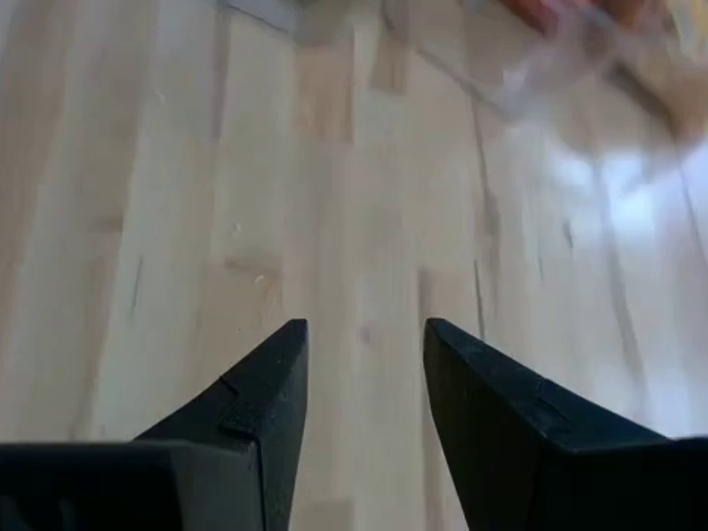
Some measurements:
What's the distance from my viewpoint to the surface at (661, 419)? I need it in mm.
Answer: 349
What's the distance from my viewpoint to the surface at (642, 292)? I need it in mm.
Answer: 379
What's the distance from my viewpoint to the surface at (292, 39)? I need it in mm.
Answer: 332
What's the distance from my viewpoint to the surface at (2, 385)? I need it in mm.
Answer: 215
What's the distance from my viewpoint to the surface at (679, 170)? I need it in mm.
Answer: 441
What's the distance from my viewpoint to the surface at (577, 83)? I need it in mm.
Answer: 427
